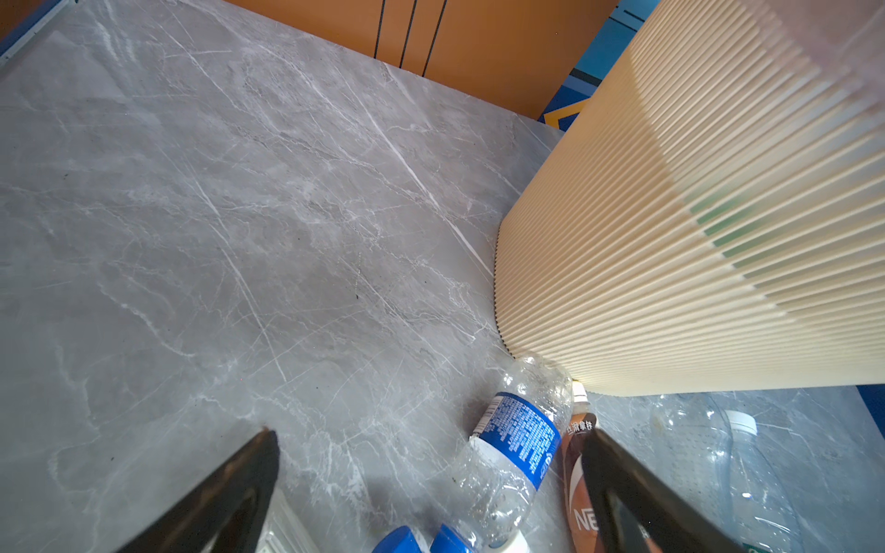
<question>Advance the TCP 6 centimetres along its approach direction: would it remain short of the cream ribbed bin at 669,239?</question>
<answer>Yep</answer>
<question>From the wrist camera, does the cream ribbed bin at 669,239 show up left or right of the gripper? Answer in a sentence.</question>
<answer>Compared with the jaws, the cream ribbed bin at 669,239 is off to the right.</answer>
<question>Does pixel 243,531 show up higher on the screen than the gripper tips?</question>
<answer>Nope.</answer>
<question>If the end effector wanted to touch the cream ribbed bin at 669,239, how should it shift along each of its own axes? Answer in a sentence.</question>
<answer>It's 12.3 centimetres to the right, 3.0 centimetres up and 8.5 centimetres forward.</answer>
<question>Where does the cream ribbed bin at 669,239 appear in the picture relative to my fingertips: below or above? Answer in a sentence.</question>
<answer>The cream ribbed bin at 669,239 appears above the fingertips in the picture.</answer>
